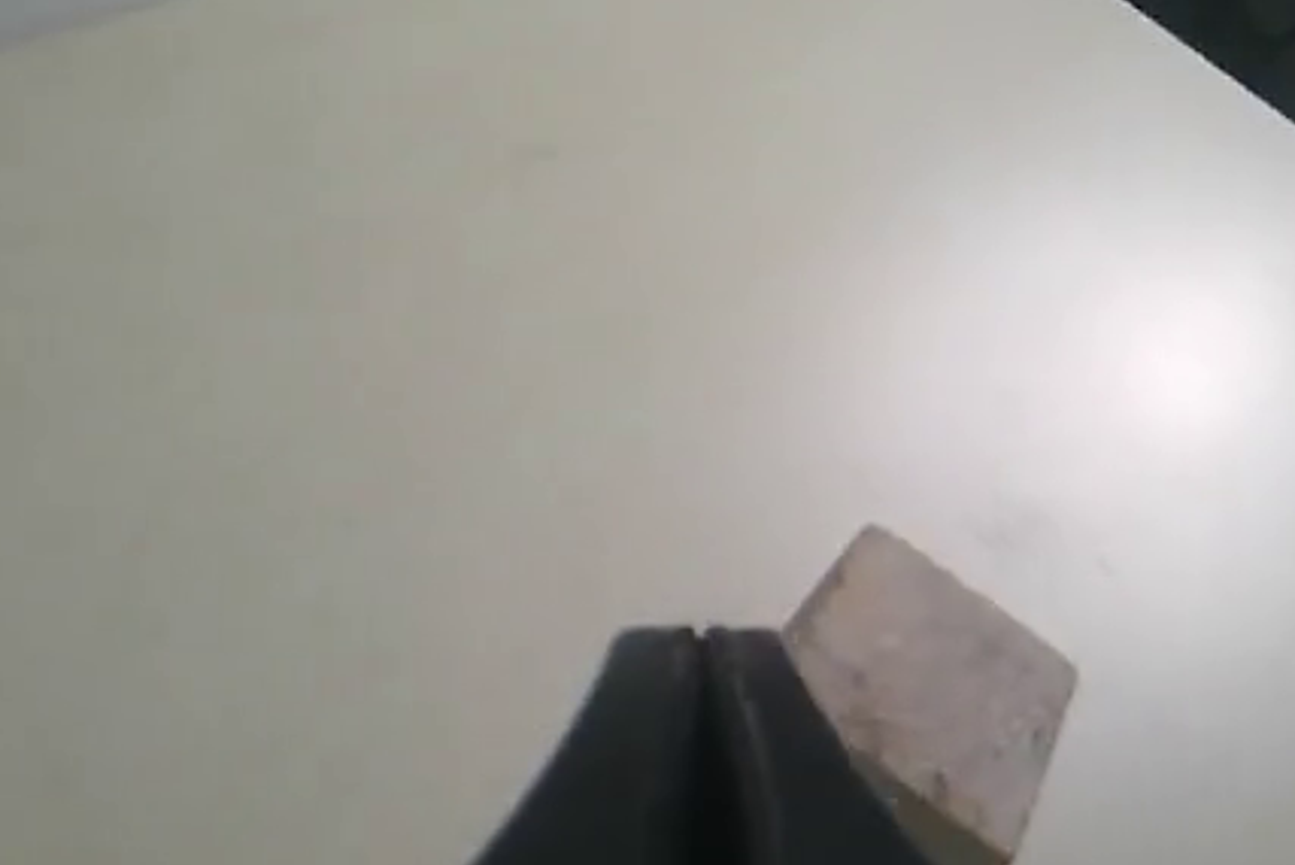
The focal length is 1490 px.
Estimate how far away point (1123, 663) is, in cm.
55.5
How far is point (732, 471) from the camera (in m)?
0.542
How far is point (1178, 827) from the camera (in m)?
0.513
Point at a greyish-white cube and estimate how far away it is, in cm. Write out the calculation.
Pixel: (941, 696)
Opposite edges: (803, 608), (1036, 792)
Size in pixels = √((1036 − 803)² + (792 − 608)²) = 297 px
Physical size ≈ 4.0 cm
Depth = focal length × physical size ÷ size in pixels = 1490 × 4.0 ÷ 297 = 20.1 cm
